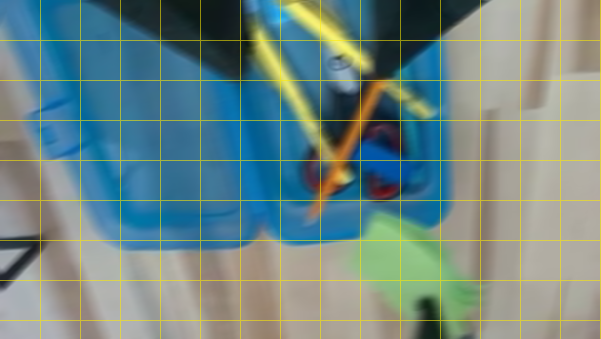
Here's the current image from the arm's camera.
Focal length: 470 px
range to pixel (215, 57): 9.1 centimetres
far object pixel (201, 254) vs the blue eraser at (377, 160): Pixel (201, 254)
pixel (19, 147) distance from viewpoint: 39.3 centimetres
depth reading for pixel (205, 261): 43.5 centimetres
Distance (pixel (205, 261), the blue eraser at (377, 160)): 19.0 centimetres
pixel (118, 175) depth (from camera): 39.2 centimetres
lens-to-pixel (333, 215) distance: 38.2 centimetres
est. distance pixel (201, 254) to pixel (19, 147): 16.7 centimetres
